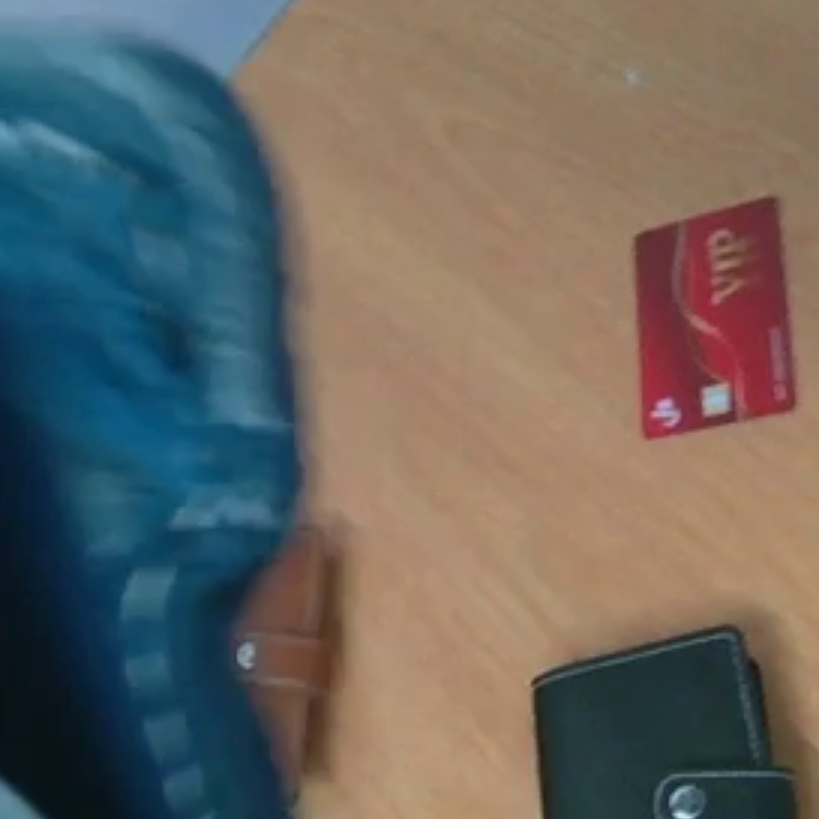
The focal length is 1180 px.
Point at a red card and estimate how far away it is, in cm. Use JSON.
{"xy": [715, 316], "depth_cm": 41.4}
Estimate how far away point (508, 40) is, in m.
0.50
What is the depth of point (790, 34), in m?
0.43
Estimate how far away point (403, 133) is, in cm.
51.4
